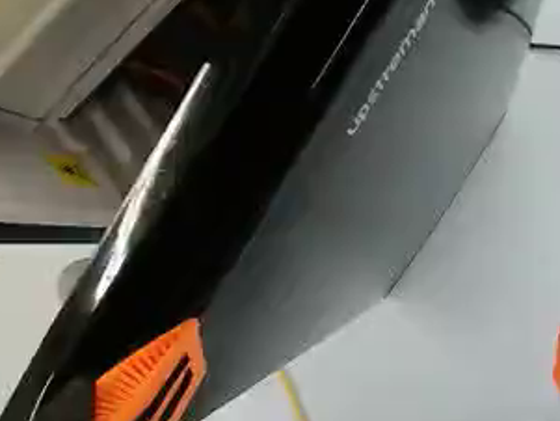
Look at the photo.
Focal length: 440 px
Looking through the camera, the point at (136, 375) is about 6 inches away.
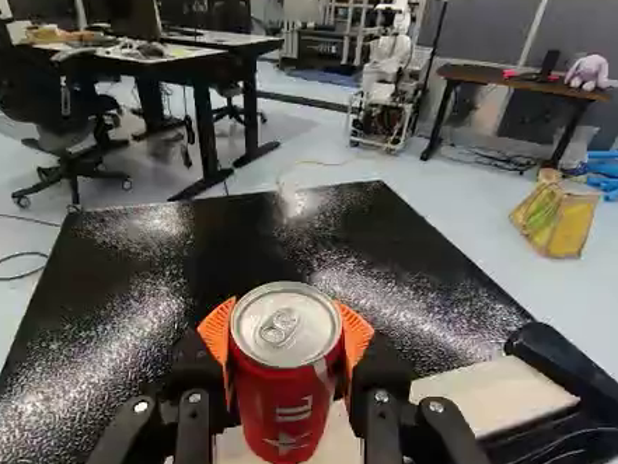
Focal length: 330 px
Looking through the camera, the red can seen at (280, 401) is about 6 inches away.
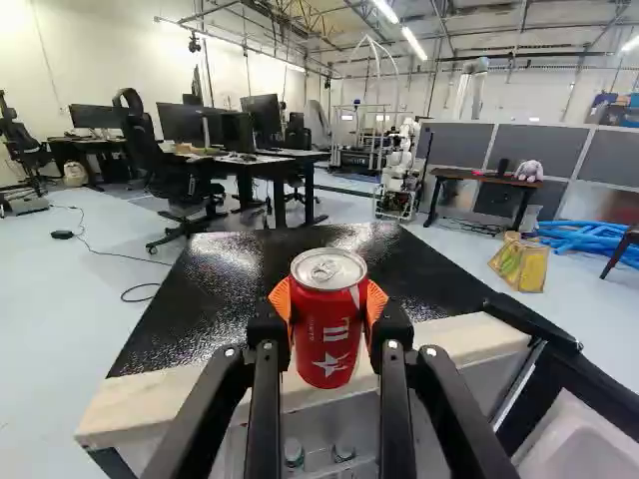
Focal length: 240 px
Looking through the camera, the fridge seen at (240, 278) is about 14 inches away.
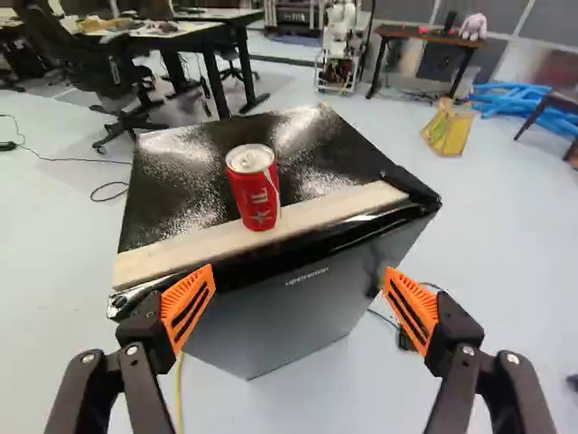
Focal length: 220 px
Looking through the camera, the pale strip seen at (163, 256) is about 11 inches away.
